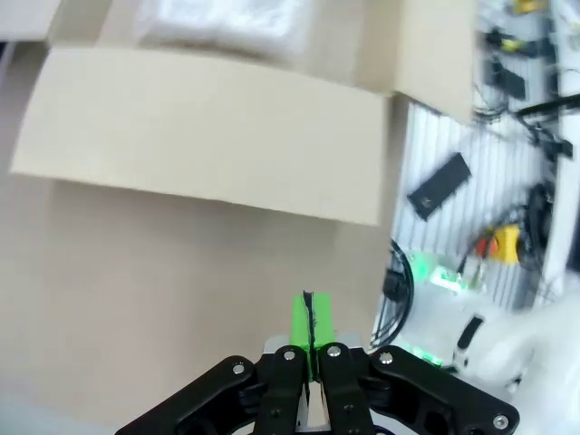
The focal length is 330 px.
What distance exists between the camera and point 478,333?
15.19 inches

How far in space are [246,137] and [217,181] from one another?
1.75 inches

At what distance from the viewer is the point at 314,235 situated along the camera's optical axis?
39.3 centimetres

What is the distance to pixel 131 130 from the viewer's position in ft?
0.775

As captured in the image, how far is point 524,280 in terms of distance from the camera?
64.5cm

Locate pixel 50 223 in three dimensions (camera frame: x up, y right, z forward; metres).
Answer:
(-0.002, -0.293, 0.330)

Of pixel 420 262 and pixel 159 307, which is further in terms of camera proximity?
pixel 420 262

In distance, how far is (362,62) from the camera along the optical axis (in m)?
0.372

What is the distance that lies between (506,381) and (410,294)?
235 millimetres

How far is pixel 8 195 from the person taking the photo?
314 millimetres

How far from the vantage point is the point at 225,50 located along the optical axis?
0.350m

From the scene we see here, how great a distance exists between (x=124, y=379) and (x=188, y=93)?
352 millimetres

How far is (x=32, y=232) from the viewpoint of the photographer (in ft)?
1.066

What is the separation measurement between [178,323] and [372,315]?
0.249 m

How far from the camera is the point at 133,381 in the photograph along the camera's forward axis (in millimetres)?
358

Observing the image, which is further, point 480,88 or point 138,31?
point 480,88

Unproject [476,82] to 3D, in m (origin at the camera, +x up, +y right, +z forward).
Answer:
(0.307, 0.414, 0.592)

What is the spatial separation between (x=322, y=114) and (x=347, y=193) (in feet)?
0.239

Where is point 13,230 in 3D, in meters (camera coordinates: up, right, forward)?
(-0.011, -0.356, 0.318)

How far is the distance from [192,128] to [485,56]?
27.47 inches

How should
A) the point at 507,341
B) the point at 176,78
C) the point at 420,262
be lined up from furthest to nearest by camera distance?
the point at 420,262 > the point at 507,341 > the point at 176,78

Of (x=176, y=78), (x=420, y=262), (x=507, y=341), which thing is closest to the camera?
(x=176, y=78)

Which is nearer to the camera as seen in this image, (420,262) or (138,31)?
(138,31)
